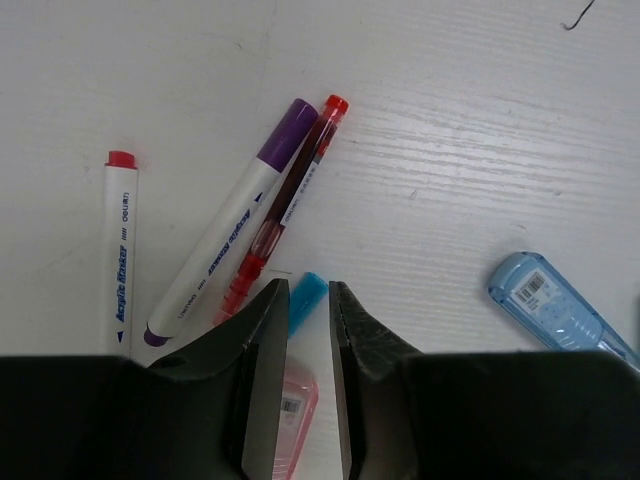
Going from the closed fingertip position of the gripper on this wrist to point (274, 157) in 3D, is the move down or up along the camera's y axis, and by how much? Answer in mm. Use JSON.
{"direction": "up", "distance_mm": 53}

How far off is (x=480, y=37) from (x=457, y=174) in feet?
0.195

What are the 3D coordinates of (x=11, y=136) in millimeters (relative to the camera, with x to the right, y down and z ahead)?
(-135, -47, 167)

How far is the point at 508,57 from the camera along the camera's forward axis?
0.167 metres

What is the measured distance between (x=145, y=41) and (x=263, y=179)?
7.8 centimetres

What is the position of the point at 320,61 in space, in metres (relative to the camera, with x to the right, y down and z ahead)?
(-0.001, -0.079, 0.167)

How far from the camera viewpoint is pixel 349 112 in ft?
0.551

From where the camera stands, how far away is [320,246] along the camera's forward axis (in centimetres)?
17.2

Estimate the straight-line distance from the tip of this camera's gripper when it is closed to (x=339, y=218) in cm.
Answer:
3.8

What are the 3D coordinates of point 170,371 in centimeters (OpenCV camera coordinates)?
(-2.7, 2.2, 6.8)

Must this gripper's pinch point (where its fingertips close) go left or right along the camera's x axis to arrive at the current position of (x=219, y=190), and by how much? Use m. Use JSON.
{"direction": "left", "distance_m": 0.039}

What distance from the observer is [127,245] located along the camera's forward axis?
0.166 metres

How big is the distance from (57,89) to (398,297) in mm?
173

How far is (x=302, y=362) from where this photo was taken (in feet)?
0.574

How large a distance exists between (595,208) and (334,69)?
0.130 meters

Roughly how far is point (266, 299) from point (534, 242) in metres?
0.124

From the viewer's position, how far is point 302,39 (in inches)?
6.54

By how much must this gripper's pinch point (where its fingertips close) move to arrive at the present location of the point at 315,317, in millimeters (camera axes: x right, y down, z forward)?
(3, 16, 24)

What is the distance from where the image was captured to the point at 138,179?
16.9 cm

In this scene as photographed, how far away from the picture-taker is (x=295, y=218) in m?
0.171

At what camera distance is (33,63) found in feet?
0.543

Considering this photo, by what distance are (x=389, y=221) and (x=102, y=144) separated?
0.423ft
